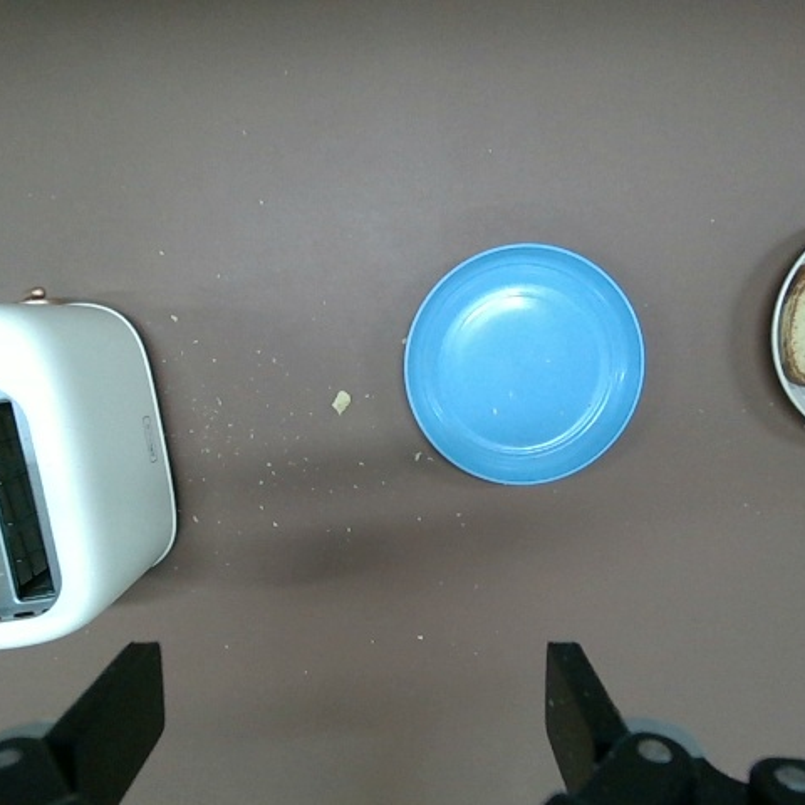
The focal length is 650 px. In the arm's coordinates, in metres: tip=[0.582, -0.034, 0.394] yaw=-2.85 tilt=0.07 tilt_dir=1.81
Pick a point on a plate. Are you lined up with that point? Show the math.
Plate: pixel (524, 359)
Going straight down, the gripper lands at: (387, 409)
Error right in the picture ≈ 0.116 m
Error up in the picture ≈ 0.041 m
Picture right, in the arm's axes = (cos(yaw), sin(yaw)) = (cos(-2.85), sin(-2.85)) = (-0.958, -0.287)
Picture up, in the arm's axes = (-sin(yaw), cos(yaw)) = (0.287, -0.958)
Move = error right × picture right + error up × picture up = 0.116 × (-0.958, -0.287) + 0.041 × (0.287, -0.958) = (-0.099, -0.073) m
Goal = tip + move = (0.582, -0.034) + (-0.099, -0.073) = (0.483, -0.107) m
Distance to move = √((-0.099)² + (-0.073)²) = 0.123 m
Lined up (within 0.02 m)? 0.123 ≥ 0.02, so no
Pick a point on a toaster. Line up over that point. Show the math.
Toaster: pixel (36, 384)
Going straight down, the gripper lands at: (387, 409)
Error right in the picture ≈ -0.212 m
Error up in the picture ≈ 0.046 m
Picture right, in the arm's axes = (cos(yaw), sin(yaw)) = (cos(-2.85), sin(-2.85)) = (-0.958, -0.287)
Picture up, in the arm's axes = (-sin(yaw), cos(yaw)) = (0.287, -0.958)
Move = error right × picture right + error up × picture up = -0.212 × (-0.958, -0.287) + 0.046 × (0.287, -0.958) = (0.216, 0.017) m
Goal = tip + move = (0.582, -0.034) + (0.216, 0.017) = (0.798, -0.017) m
Distance to move = √(0.216² + 0.017²) = 0.217 m
Already lined up (within 0.02 m)? 0.217 ≥ 0.02, so no
